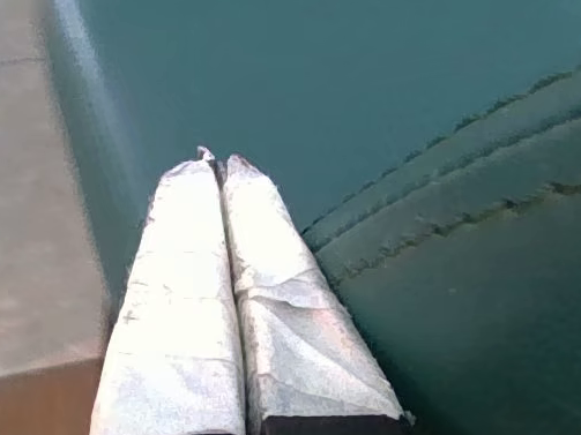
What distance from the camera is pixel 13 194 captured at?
108.4 cm

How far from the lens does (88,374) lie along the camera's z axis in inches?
35.42

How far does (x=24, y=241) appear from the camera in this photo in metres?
1.02

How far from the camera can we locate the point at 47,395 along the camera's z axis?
2.854 feet

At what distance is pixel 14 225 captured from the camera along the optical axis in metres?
1.04

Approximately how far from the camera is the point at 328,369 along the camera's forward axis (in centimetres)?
9.2
